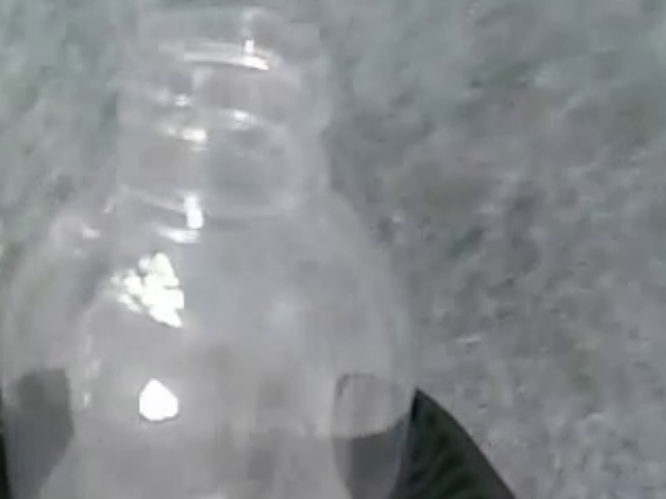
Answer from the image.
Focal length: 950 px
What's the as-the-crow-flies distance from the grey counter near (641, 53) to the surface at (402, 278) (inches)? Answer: Straight line: 3.1 inches.
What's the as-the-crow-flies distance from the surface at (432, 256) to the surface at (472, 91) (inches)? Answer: Straight line: 1.6 inches.
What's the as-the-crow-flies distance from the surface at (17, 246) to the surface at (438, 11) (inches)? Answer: Straight line: 4.4 inches.
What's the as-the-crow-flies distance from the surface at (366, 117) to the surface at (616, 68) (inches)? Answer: Straight line: 2.5 inches.
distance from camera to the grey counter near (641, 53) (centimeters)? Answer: Somewhere near 23.9 centimeters.
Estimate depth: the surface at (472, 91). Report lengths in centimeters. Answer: It's 23.1 centimeters away.
